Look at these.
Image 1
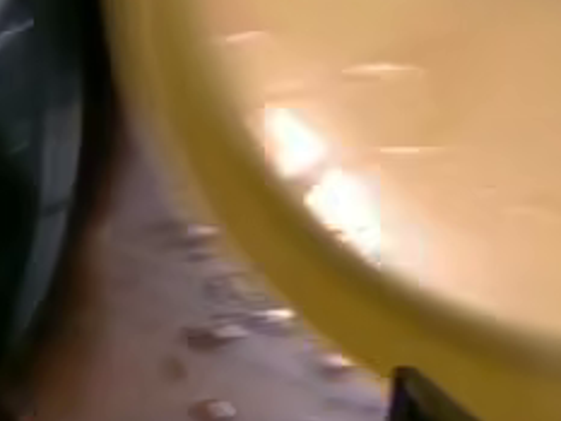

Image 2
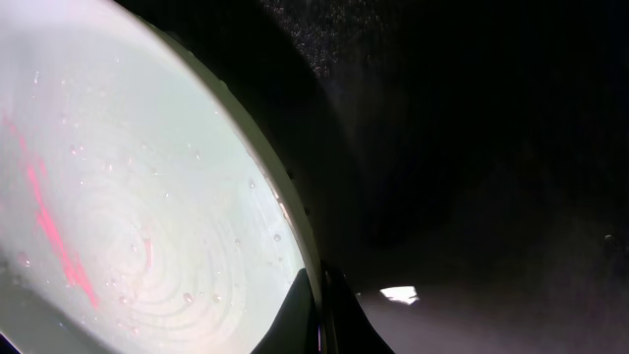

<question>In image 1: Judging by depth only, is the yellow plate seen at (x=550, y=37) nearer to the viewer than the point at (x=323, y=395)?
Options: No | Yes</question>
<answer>Yes</answer>
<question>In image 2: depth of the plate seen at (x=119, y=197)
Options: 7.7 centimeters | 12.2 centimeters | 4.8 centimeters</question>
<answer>12.2 centimeters</answer>
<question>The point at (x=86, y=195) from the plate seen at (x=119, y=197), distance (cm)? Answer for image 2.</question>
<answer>1.9 centimeters</answer>
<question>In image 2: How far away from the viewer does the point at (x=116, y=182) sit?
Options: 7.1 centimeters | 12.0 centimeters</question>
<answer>12.0 centimeters</answer>
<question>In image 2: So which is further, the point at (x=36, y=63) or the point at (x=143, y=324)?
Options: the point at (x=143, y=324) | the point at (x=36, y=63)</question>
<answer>the point at (x=143, y=324)</answer>
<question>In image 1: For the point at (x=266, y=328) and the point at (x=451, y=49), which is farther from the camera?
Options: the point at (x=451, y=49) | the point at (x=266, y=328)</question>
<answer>the point at (x=266, y=328)</answer>
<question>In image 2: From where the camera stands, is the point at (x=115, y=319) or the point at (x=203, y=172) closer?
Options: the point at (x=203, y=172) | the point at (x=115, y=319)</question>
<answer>the point at (x=203, y=172)</answer>
